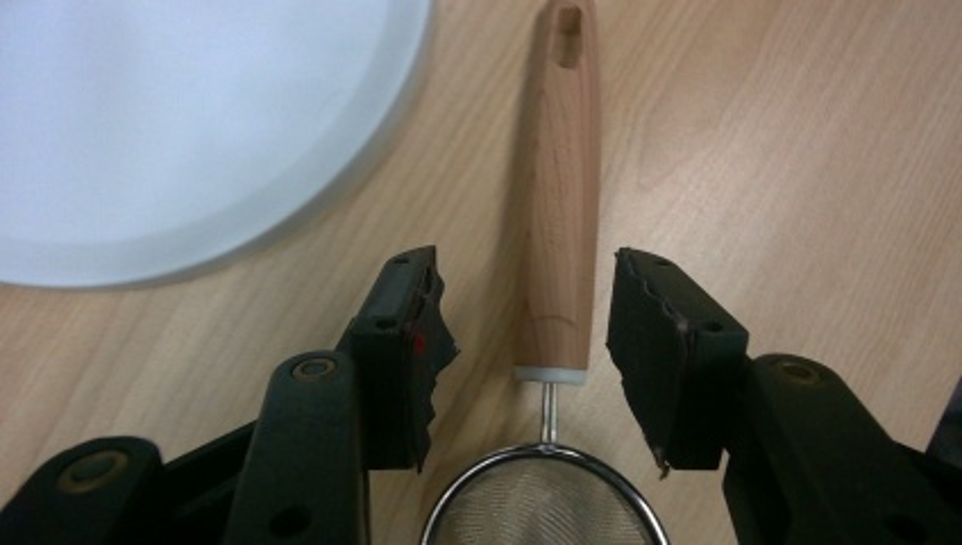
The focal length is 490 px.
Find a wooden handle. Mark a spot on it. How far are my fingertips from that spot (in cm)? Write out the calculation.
Where the fingertips would meet: pixel (523, 305), depth: about 11.4 cm
Wooden handle: pixel (563, 239), depth: about 14.0 cm
Forward = object depth - fingertip depth = 14.0 - 11.4 = 2.6 cm
Right of the fingertips: about 1.4 cm
Down from the fingertips: about -1.7 cm
Straight-line distance = sqrt(forward^2 + right^2 + down^2) = sqrt(2.6^2 + 1.4^2 + (-1.7)^2) = 3.4 cm
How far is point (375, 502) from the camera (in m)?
0.153
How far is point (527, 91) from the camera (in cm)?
16.6
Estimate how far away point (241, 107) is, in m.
0.151
